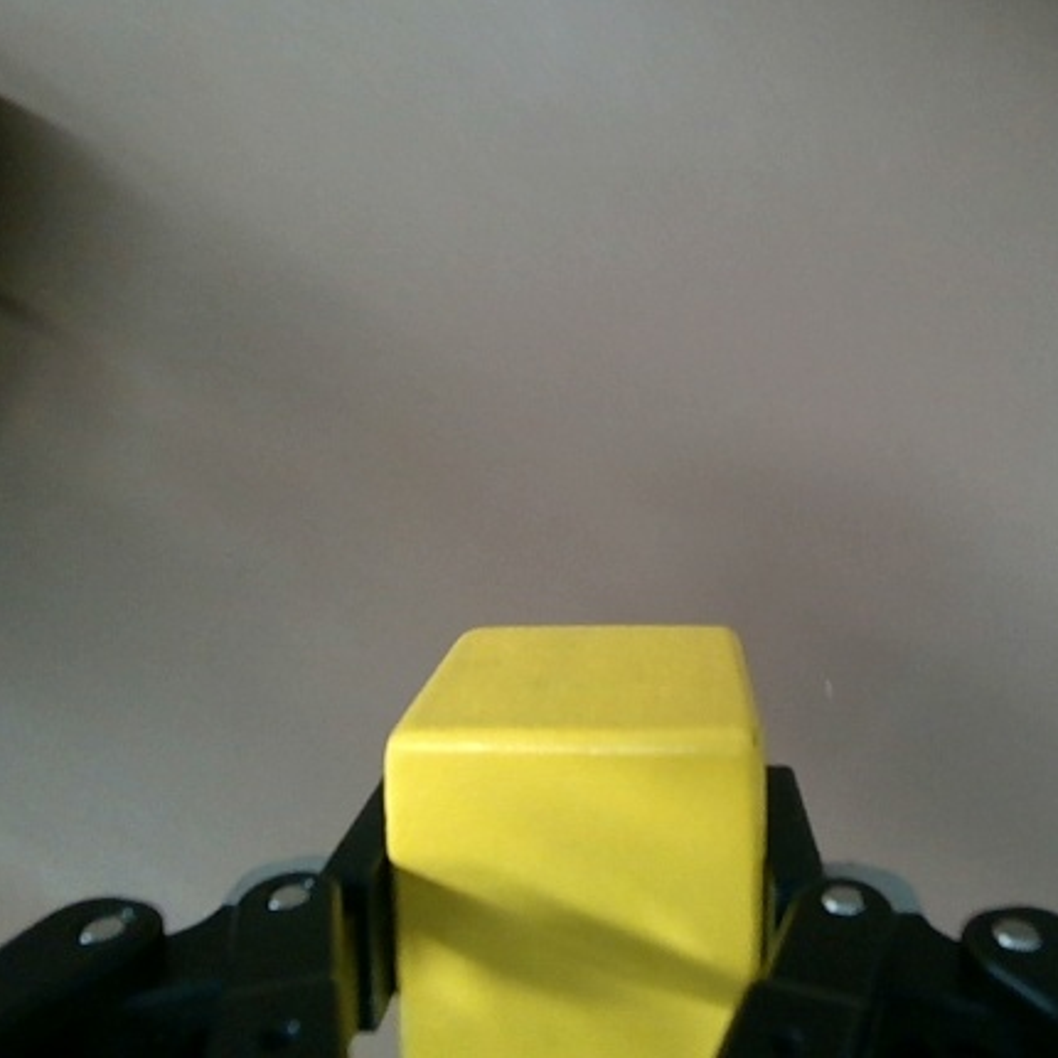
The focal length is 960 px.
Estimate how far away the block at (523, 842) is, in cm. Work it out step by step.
True size ≈ 4.8 cm
Edge pixels: (389, 842), (763, 842)
Size in pixels = 763 - 389 = 374 px
Depth = focal length * true size / size in pixels = 960 * 4.8 / 374 = 12.3 cm
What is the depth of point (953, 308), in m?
0.44
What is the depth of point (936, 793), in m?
0.49
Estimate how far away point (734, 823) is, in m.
0.12
